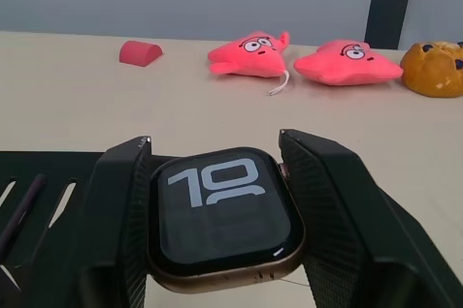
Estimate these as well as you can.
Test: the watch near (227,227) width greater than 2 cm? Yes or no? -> yes
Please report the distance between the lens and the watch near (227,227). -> I'd estimate 7.9 cm.
